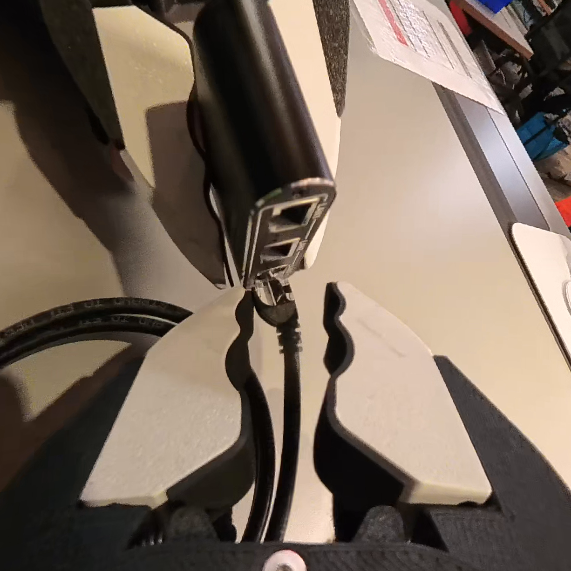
<question>In this picture, how far from the camera is pixel (151, 555)? (Unit: inches) Leave out the unit.</question>
<answer>1.9</answer>
<question>I need to know: is pixel (4, 275) over 10 inches from the camera? Answer yes or no.</question>
<answer>No.</answer>
<question>Tell me the distance from the viewpoint to pixel (250, 187). (Unit: inches) Leave out the unit.</question>
<answer>3.4</answer>
<question>Depth check: which is nearer the camera, pixel (267, 202) or pixel (253, 251)?</question>
<answer>pixel (267, 202)</answer>
<question>Looking at this photo, what's the depth of pixel (205, 88)? (Unit: inches) Leave out the unit.</question>
<answer>3.9</answer>
<question>So is pixel (241, 369) further from the camera than 9.9 inches, would you say? Answer yes or no.</question>
<answer>No.</answer>
<question>Judging from the image, how far is pixel (253, 251) from pixel (241, 369)? (Unit: inches) Leave out the unit.</question>
<answer>1.3</answer>
<question>How far is pixel (205, 88) from pixel (151, 555)? (Unit: inches) Leave out the unit.</question>
<answer>3.9</answer>
